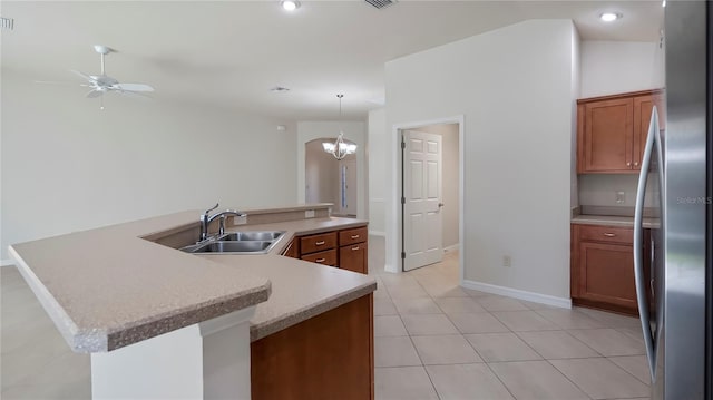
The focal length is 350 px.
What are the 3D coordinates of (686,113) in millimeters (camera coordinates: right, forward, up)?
(757, 812, 199)

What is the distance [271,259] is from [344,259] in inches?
61.7

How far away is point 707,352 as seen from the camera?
81 centimetres

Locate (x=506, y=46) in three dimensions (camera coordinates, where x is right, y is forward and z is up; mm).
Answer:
(1550, 3662, 1591)

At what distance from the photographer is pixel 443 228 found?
6.07m

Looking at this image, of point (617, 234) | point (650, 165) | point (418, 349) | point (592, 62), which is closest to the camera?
point (650, 165)

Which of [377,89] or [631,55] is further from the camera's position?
[377,89]

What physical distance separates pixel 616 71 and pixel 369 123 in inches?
195

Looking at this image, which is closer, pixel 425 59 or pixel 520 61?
pixel 520 61

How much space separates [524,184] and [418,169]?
1.58 meters

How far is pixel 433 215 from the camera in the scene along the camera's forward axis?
5.26 m

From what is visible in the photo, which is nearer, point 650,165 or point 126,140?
point 650,165

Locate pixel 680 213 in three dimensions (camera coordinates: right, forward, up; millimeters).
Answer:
(750, 820, -31)

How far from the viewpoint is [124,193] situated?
20.5 feet

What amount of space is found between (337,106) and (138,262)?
6721 mm

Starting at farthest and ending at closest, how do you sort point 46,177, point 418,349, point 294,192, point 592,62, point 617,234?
1. point 294,192
2. point 46,177
3. point 592,62
4. point 617,234
5. point 418,349

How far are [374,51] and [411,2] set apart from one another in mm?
1195

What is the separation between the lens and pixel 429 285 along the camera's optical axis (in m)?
4.17

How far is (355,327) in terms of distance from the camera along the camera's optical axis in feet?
4.21

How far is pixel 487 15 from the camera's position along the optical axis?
336 centimetres

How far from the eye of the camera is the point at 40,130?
5.34 metres

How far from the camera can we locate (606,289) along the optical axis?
3.17 m

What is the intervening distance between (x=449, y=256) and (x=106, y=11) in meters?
5.29
